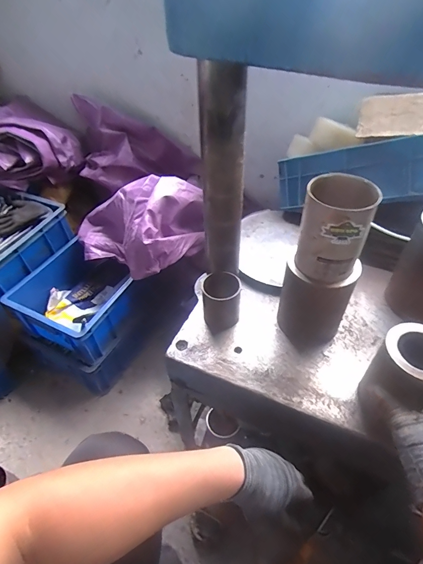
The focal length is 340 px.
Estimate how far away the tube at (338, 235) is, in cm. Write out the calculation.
Endpoints: (352, 175), (312, 280)
True span: about 16.2 cm
Span in pixels = sqrt((352 - 312)^2 + (280 - 175)^2) = 112 px
Depth = focal length * true span / span in pixels = 340 * 16.2 / 112 = 49.2 cm
